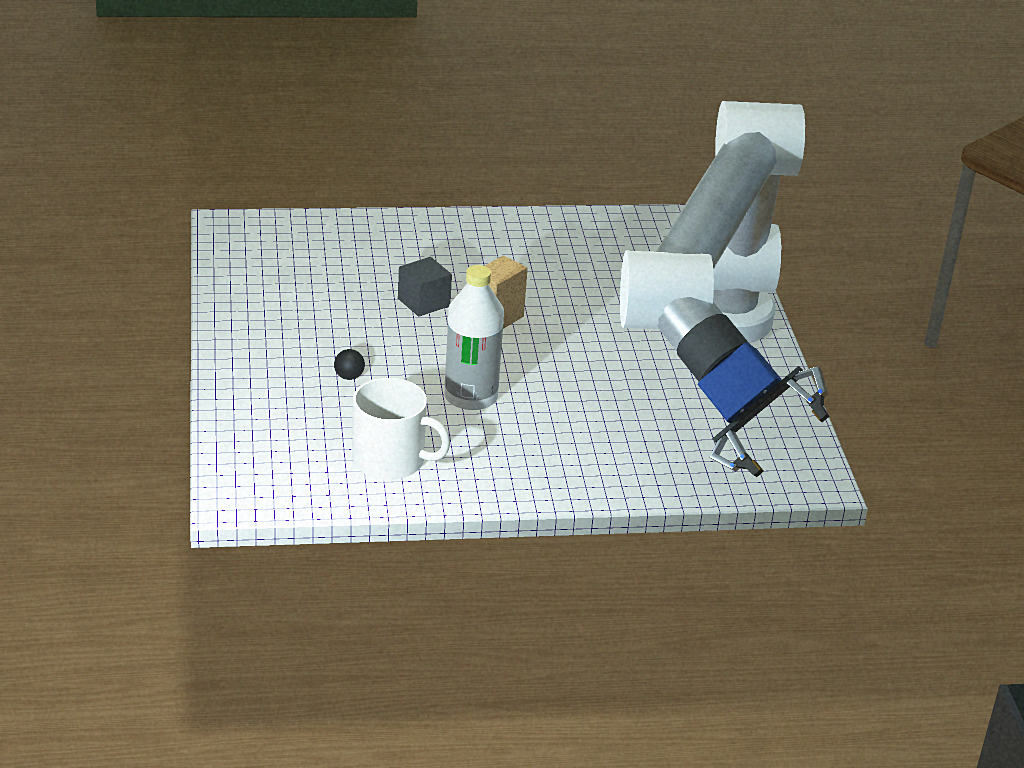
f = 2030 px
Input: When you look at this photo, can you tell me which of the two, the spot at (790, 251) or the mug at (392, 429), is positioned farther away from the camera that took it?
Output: the spot at (790, 251)
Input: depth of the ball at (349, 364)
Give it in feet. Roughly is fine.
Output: 8 feet
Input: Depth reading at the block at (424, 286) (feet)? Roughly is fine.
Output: 9 feet
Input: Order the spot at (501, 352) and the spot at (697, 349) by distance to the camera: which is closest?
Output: the spot at (697, 349)
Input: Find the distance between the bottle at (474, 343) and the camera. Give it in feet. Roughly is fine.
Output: 8 feet
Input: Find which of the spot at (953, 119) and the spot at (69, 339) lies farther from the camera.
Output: the spot at (953, 119)
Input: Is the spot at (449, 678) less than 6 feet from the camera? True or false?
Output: false
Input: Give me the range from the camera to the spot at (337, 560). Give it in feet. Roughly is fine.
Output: 12 feet
